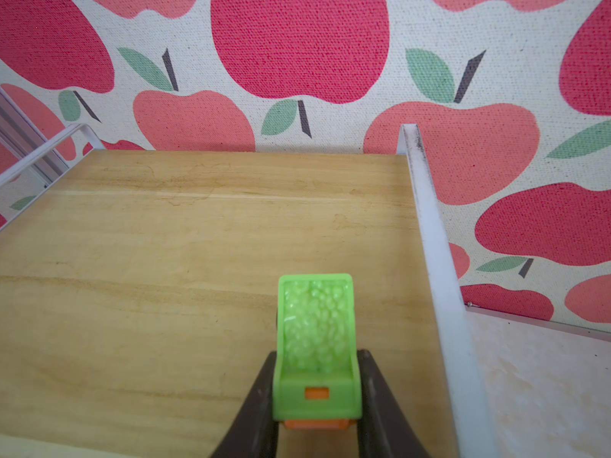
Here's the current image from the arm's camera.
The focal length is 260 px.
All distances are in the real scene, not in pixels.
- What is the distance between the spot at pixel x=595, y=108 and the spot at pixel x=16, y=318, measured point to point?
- around 460 millimeters
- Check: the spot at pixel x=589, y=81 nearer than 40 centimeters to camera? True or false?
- true
